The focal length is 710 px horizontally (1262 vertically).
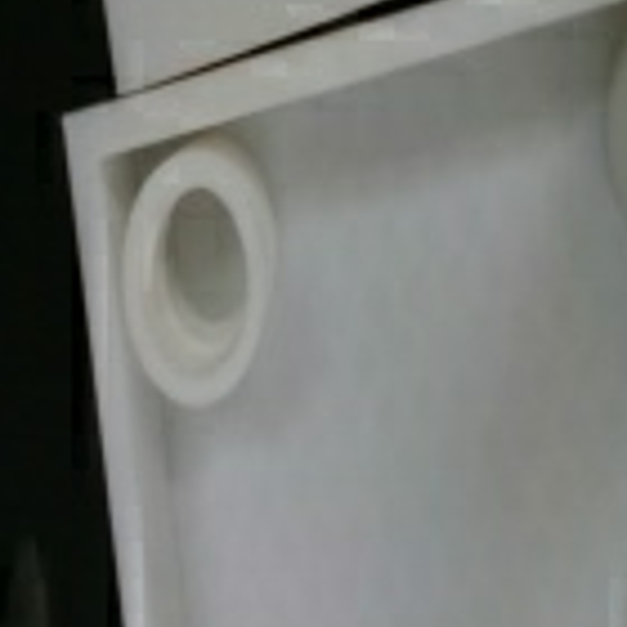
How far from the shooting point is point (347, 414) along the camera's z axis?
187 millimetres

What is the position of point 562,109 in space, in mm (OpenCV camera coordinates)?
(60, -28, 172)

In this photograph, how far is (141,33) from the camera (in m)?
0.157

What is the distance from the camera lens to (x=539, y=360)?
0.593 ft

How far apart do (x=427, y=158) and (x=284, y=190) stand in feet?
0.120

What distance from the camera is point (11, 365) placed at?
0.195 meters

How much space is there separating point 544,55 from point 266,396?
0.278ft

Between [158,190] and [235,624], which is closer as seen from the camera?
[158,190]

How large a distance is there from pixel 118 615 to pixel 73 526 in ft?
0.062

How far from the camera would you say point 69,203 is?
7.40 inches

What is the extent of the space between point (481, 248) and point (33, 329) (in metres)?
0.121

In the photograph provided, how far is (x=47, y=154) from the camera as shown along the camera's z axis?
0.187m

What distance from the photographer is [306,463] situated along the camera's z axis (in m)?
0.190

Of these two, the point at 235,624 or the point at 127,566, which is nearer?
the point at 127,566

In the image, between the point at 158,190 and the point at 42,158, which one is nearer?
the point at 158,190

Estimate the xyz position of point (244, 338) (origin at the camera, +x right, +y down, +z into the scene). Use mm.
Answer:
(-16, 3, 161)

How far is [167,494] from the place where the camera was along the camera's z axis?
0.192m

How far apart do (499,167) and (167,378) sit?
8.6 cm

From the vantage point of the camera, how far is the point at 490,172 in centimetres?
17.6

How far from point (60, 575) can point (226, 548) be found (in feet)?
0.160

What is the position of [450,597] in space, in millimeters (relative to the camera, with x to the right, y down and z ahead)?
(36, 42, 190)
